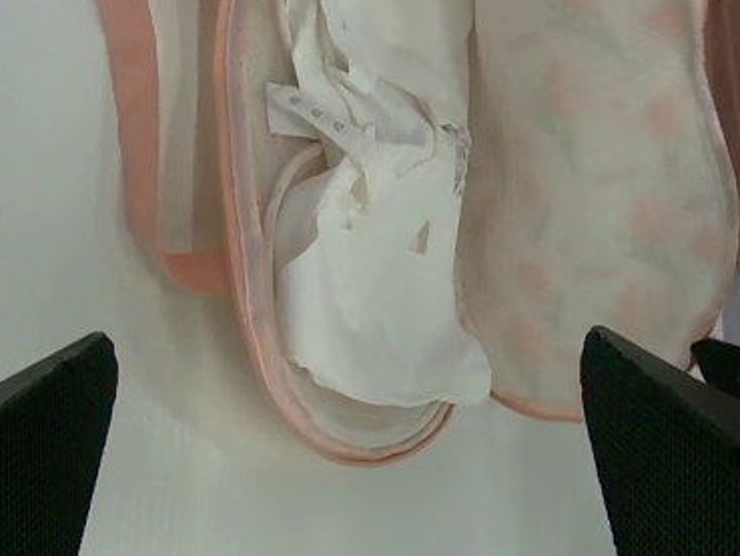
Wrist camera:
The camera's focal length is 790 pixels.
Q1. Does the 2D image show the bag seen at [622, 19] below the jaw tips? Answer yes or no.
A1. No

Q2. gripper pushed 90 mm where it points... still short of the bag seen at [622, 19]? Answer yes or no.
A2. Yes

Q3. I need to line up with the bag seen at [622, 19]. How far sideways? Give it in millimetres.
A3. Right by 122 mm

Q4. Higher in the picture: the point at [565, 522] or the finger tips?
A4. The finger tips

